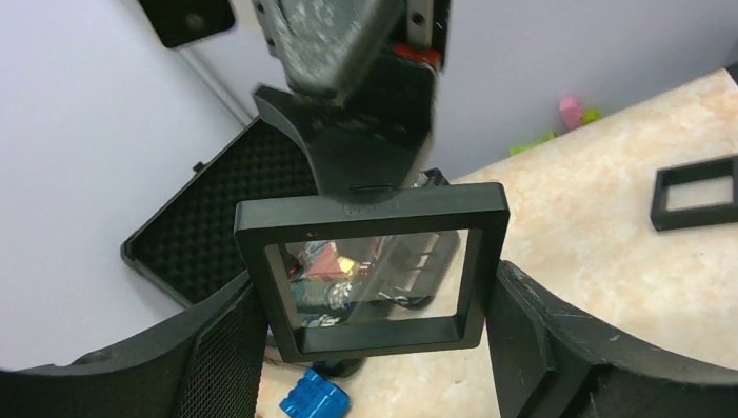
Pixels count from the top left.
the spot at pixel x=144, y=108 distance to camera	71.8 cm
the spot at pixel x=294, y=304 distance to camera	13.8 cm
the spot at pixel x=412, y=78 distance to camera	19.8 cm
the spot at pixel x=314, y=127 distance to camera	22.8 cm
the spot at pixel x=492, y=286 distance to camera	13.3 cm
the spot at pixel x=226, y=113 distance to camera	83.8 cm
the spot at pixel x=290, y=369 depth from viewpoint	62.5 cm
